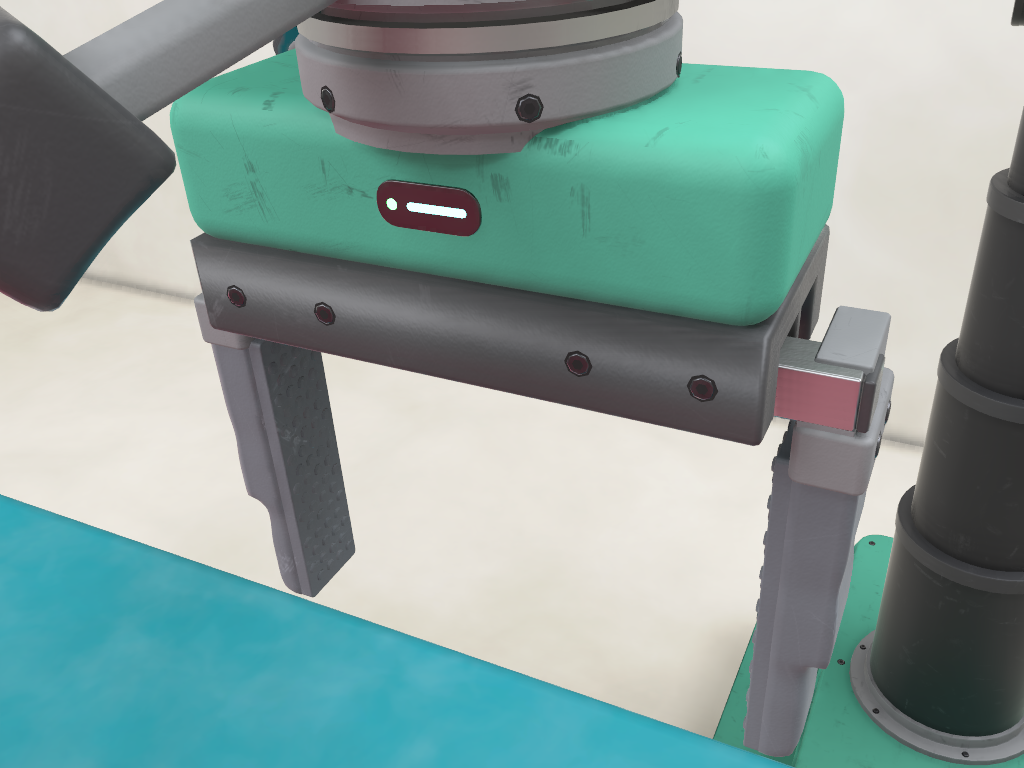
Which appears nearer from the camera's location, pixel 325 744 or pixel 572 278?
pixel 572 278

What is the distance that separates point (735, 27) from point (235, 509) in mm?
1237

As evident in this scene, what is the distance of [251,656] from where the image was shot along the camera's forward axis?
1.637 ft

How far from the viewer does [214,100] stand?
166mm

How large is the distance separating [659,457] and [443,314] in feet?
5.707

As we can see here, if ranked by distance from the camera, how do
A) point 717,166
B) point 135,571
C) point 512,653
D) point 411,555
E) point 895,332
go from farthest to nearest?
point 895,332 > point 411,555 > point 512,653 > point 135,571 > point 717,166

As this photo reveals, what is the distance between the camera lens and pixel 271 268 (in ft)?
0.583

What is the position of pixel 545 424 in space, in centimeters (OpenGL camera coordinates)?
(6.9, -8.4, -199.1)

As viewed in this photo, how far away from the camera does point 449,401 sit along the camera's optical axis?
82.16 inches

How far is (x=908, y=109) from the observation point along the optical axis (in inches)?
62.36

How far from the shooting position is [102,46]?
11.1 cm

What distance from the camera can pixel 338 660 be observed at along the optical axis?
494 mm

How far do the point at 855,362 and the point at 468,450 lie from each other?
178.3 cm

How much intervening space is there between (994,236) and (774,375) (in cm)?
73.3

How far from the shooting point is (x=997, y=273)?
78.5cm

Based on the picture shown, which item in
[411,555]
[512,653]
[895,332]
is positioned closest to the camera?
[512,653]

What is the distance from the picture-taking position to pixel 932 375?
5.849 ft

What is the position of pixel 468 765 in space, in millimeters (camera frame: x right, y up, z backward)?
(-20, -172, -436)

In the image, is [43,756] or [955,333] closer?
[43,756]

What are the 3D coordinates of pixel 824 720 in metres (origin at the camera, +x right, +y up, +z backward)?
(0.335, -0.360, -1.032)

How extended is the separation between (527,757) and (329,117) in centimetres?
35.5

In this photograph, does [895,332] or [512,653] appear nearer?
[512,653]

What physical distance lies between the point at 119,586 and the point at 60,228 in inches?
19.65
